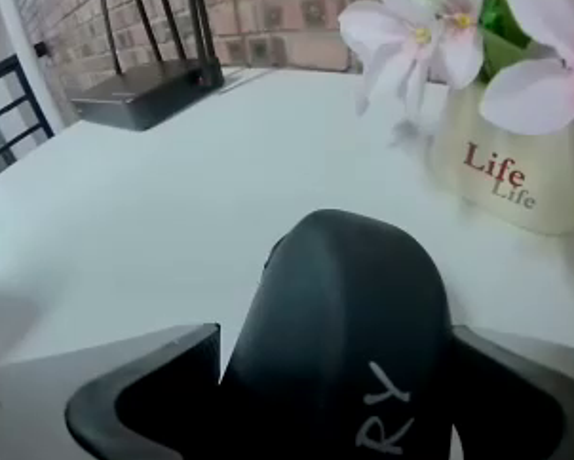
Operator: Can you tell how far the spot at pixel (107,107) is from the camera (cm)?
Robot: about 36.1 cm
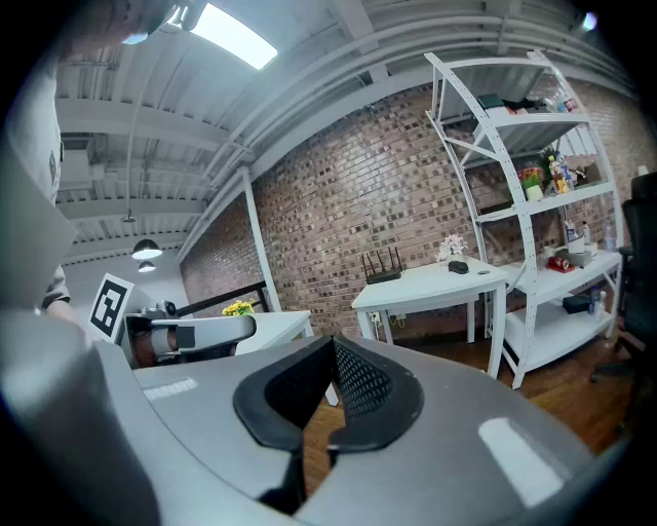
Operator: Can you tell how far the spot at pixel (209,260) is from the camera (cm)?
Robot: about 287.8 cm
